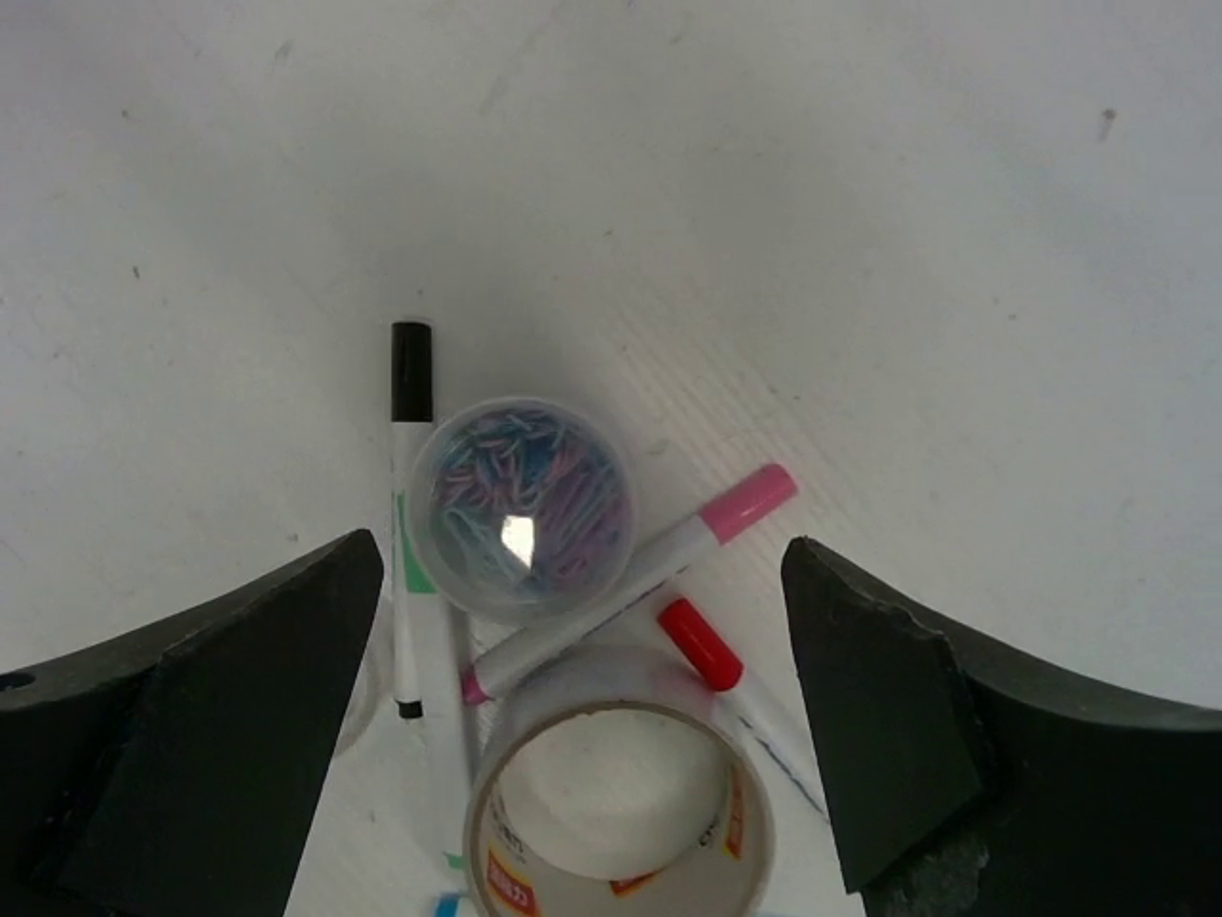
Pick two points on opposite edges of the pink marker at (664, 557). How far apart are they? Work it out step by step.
Physical size ≈ 12.3 cm
Edge pixels: (464, 694), (788, 474)
Size in the image = √((788 − 464)² + (694 − 474)²) = 392 px
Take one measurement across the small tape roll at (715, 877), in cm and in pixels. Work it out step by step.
Physical size ≈ 7.8 cm
Edge pixels: (476, 781), (758, 781)
Size in the image = 758 − 476 = 282 px
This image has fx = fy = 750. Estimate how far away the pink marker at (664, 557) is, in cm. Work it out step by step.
Depth = focal length × physical size / size in the image = 750 × 12.3 / 392 = 23.5 cm
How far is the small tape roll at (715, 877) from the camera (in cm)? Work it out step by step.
Depth = focal length × physical size / size in the image = 750 × 7.8 / 282 = 20.7 cm
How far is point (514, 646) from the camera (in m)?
0.236
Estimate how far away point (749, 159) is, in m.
0.233
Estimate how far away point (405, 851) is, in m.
0.245
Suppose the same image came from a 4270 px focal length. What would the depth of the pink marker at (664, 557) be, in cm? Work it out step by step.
Depth = focal length × physical size / size in the image = 4270 × 12.3 / 392 = 134.0 cm
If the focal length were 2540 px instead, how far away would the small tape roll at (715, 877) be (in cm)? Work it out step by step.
Depth = focal length × physical size / size in the image = 2540 × 7.8 / 282 = 70.3 cm
